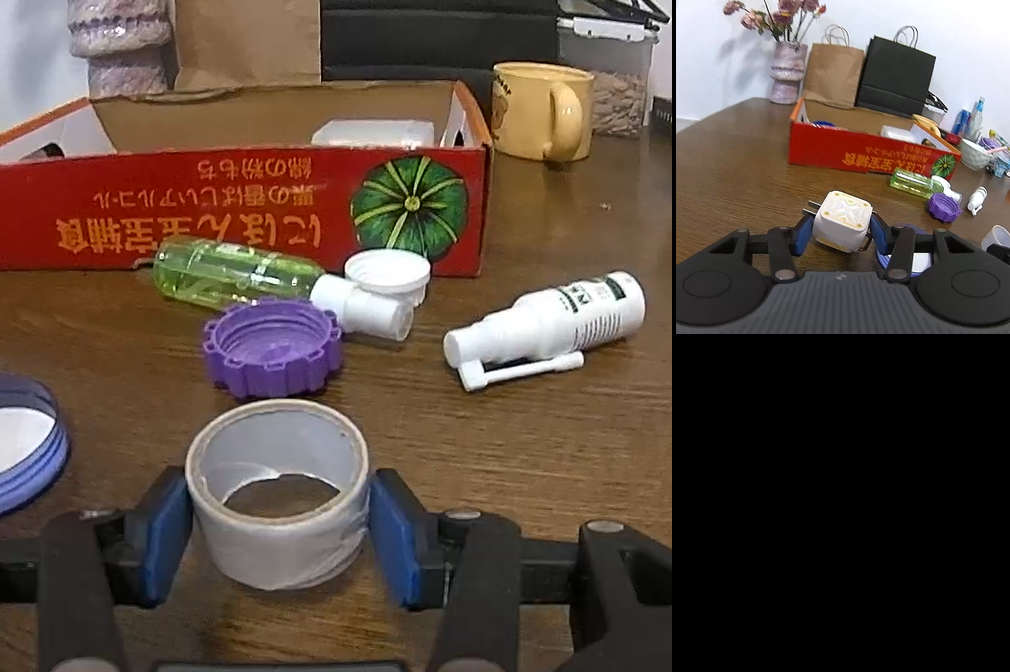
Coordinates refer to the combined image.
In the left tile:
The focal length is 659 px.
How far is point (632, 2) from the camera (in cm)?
57.4
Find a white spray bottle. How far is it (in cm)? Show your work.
Position in the image: (554, 324)
Edges: (536, 291), (556, 372)
Size in pixels = √((556 - 536)² + (372 - 291)²) = 83 px
Physical size ≈ 3.3 cm
Distance from the camera = focal length × physical size / size in pixels = 659 × 3.3 / 83 = 26.2 cm
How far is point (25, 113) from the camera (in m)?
0.96
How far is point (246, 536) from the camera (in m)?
0.12
